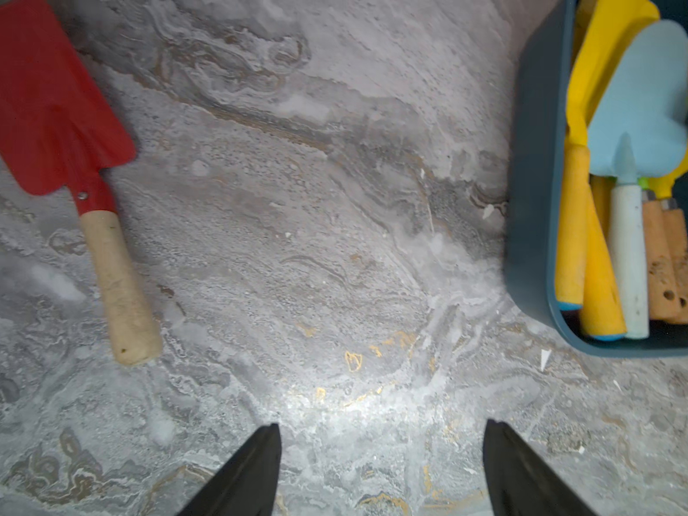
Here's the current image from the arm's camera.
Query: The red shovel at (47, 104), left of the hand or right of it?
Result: Left
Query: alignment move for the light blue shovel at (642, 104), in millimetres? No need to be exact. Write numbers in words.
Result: Right: one hundred seventy-two millimetres and up: ninety-one millimetres
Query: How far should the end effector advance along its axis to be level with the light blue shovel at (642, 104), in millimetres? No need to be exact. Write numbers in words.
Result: One hundred fifty-seven millimetres
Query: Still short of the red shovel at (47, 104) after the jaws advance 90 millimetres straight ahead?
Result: Yes
